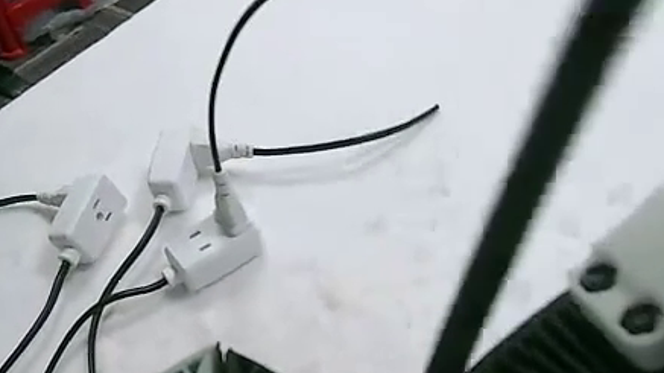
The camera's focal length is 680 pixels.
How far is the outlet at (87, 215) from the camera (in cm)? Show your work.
Physical span ≈ 3.4 cm
Opposite edges: (63, 202), (114, 231)
Span in pixels = √((114 - 63)² + (231 - 202)²) = 59 px
Depth = focal length × physical span / span in pixels = 680 × 3.4 / 59 = 39.2 cm
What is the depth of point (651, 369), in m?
0.110
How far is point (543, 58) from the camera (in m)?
0.439
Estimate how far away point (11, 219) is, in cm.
44.3
